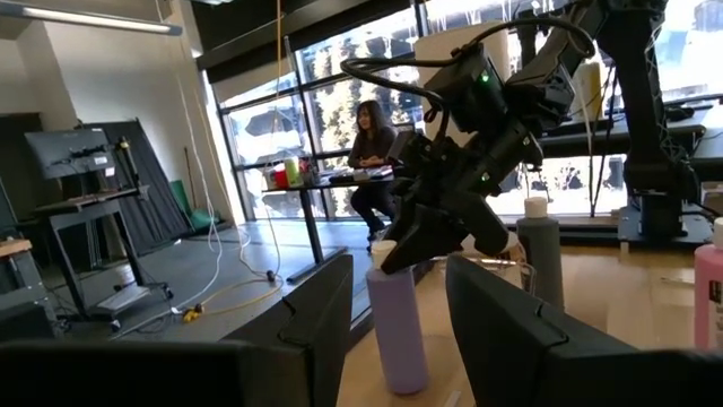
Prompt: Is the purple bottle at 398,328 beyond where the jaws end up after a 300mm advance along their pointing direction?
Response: No

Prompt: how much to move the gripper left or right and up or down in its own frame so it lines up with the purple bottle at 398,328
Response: Right: 24mm, then down: 192mm

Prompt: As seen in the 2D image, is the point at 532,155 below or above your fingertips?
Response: Above

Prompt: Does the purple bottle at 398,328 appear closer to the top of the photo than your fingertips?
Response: No

